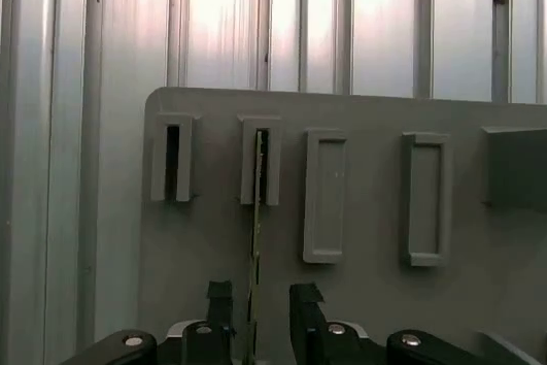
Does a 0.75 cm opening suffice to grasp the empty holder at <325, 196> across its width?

No

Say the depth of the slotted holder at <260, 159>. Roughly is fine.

17 cm

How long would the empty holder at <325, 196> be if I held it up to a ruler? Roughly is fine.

6 cm

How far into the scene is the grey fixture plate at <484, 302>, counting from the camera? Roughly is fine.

19 cm

